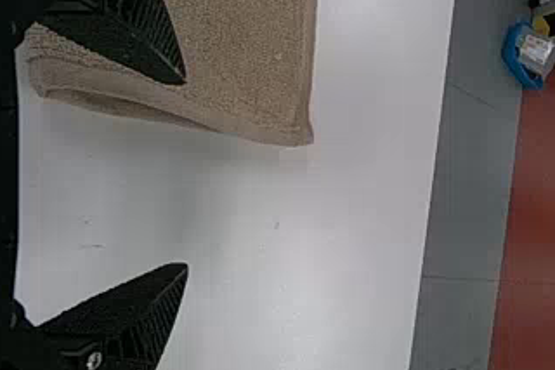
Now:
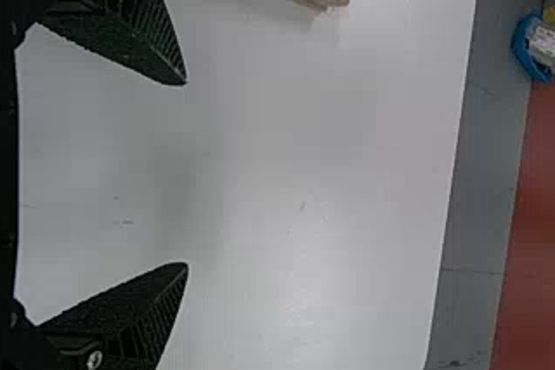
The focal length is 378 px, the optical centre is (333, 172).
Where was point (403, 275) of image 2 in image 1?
[382, 290]
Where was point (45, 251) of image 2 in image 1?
hidden
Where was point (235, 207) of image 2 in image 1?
[207, 228]
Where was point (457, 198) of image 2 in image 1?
[450, 206]
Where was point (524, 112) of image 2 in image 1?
[516, 118]
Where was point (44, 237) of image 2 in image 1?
hidden
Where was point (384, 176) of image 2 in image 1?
[361, 192]
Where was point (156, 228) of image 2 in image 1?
[127, 251]
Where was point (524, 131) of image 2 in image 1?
[516, 137]
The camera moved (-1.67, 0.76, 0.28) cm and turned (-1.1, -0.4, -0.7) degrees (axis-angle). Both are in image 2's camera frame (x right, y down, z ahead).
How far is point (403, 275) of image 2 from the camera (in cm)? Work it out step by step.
Match in image 1: (382, 290)
Lens distortion: small
Without the rotation = (382, 290) rotated by (1.1, 0.4, 0.7) degrees = (383, 283)
Parallax in x = 383 - 403 = -20 px
Pixels from centre = 383 - 333 = 50 px
Depth = (focal length * move right - pixels from centre * move ahead) / parallax = (378 * (-1.67) - 50 * 0.28) / (-20) = (-631.26 - 14) / (-20) = -645.26 / (-20) = 32.3 cm
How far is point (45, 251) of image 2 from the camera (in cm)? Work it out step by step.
Match in image 1: hidden, so can't triangulate
Depth by eye ≈ 18.6 cm
